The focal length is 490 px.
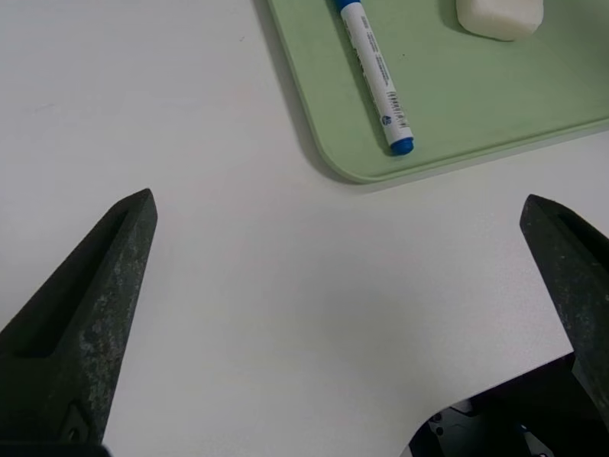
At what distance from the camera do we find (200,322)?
0.895ft

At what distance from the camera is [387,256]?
1.018 ft

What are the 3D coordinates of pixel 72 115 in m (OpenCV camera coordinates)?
(-0.133, -0.065, 0.280)

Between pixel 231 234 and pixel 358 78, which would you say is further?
pixel 358 78

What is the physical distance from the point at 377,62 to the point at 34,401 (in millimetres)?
298

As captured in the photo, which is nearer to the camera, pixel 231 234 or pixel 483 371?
pixel 231 234

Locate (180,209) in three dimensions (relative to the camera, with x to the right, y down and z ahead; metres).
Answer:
(-0.071, -0.011, 0.284)

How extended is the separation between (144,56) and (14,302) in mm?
159

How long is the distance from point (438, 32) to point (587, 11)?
5.77 inches

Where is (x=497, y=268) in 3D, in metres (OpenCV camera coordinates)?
(0.129, 0.027, 0.329)

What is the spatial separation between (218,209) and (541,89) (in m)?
0.261

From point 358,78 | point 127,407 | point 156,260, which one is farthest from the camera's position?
point 358,78

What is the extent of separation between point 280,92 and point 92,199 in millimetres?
133

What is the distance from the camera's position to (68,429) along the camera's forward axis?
0.072 m

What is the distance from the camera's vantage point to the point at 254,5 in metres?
0.326

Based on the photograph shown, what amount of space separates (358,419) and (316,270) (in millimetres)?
88

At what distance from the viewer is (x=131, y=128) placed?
0.940 ft

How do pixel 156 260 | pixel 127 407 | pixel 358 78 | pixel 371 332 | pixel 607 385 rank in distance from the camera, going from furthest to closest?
1. pixel 358 78
2. pixel 371 332
3. pixel 156 260
4. pixel 127 407
5. pixel 607 385

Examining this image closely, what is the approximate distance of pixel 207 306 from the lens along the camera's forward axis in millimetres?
276

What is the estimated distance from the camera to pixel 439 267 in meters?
0.318

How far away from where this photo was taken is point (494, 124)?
0.352 metres

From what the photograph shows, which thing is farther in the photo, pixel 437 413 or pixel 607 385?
pixel 437 413

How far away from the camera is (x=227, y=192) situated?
0.293 m
